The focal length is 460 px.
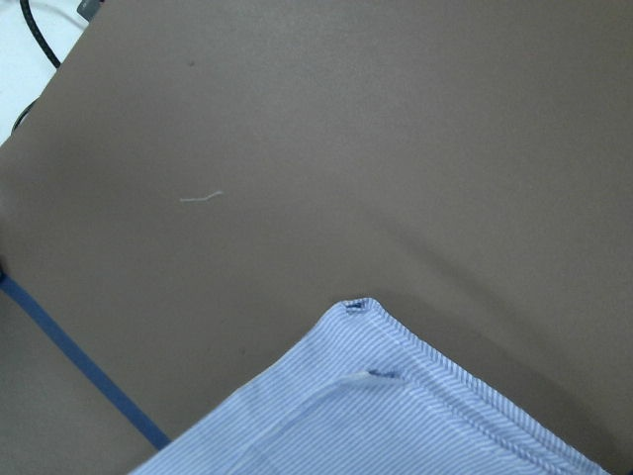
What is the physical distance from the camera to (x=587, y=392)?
0.220 m

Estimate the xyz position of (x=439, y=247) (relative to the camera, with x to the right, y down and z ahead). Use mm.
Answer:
(64, 6, 241)

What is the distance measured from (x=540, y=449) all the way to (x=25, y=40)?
0.535m

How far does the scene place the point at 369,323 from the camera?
9.33 inches

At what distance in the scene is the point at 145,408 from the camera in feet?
0.894

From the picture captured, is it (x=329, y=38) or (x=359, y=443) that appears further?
(x=329, y=38)

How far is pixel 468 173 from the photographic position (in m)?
0.240

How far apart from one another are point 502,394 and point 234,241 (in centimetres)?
16.5

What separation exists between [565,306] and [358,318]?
4.01 inches

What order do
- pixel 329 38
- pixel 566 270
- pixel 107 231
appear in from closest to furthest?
pixel 566 270 < pixel 329 38 < pixel 107 231

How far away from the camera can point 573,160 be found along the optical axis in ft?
0.752

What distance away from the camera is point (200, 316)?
0.269 meters

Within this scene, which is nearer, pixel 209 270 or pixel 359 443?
pixel 359 443

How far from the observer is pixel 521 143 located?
9.26 inches

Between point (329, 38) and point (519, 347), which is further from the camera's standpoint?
point (329, 38)

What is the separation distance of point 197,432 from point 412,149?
196mm

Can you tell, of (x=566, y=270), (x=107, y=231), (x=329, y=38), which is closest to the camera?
(x=566, y=270)

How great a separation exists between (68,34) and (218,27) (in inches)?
9.37

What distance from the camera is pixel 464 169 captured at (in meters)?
0.241

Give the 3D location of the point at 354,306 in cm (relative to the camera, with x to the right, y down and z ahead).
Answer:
(2.0, 3.8, 24.4)

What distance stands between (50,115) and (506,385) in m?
0.320

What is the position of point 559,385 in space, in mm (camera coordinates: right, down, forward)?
(118, 73, 224)

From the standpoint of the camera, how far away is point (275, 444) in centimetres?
24.1
